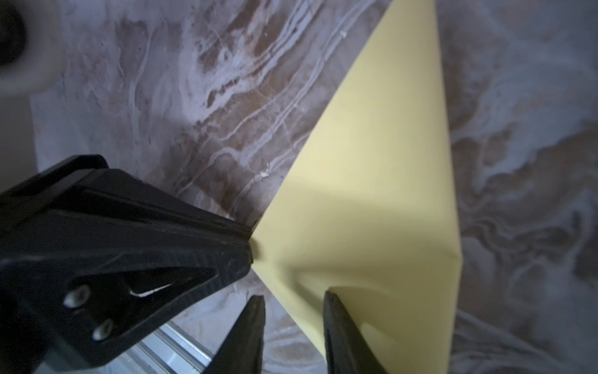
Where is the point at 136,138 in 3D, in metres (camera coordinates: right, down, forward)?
(-0.111, -0.031, 0.147)

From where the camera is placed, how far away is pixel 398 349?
0.090 meters

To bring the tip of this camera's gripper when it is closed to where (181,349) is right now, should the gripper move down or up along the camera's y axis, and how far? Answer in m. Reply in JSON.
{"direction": "down", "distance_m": 0.068}

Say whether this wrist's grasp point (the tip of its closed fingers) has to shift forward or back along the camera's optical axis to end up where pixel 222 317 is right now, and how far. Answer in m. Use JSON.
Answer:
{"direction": "forward", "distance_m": 0.043}

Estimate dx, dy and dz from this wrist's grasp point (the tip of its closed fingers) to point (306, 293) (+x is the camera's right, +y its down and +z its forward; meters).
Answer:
(0.005, 0.000, 0.011)

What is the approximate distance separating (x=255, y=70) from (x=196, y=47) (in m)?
0.041

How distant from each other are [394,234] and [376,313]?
0.114 feet

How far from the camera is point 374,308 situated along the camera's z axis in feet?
0.300

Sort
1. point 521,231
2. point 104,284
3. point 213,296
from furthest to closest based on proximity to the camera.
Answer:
1. point 213,296
2. point 104,284
3. point 521,231

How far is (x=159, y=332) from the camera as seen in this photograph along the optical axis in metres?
0.173

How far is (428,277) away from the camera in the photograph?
8.1cm

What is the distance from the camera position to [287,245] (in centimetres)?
10.6

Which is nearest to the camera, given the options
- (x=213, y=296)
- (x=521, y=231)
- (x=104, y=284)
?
(x=521, y=231)

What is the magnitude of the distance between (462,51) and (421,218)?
0.176 feet

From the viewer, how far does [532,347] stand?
0.235ft

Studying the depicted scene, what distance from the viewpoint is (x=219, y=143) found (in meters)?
0.116

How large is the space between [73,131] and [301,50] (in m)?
0.219

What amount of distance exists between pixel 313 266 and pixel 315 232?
0.016 meters

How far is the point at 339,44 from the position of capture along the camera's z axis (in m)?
0.083

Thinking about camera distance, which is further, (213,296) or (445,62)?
(213,296)

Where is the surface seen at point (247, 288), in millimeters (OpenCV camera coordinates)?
(-28, 57, 124)

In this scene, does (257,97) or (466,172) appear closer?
(466,172)

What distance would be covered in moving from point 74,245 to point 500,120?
144 millimetres

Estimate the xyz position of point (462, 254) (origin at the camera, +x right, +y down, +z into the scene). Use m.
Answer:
(0.061, 0.023, 0.076)

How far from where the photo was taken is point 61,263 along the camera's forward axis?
0.223 ft

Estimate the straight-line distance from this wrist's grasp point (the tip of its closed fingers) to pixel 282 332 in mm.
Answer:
36
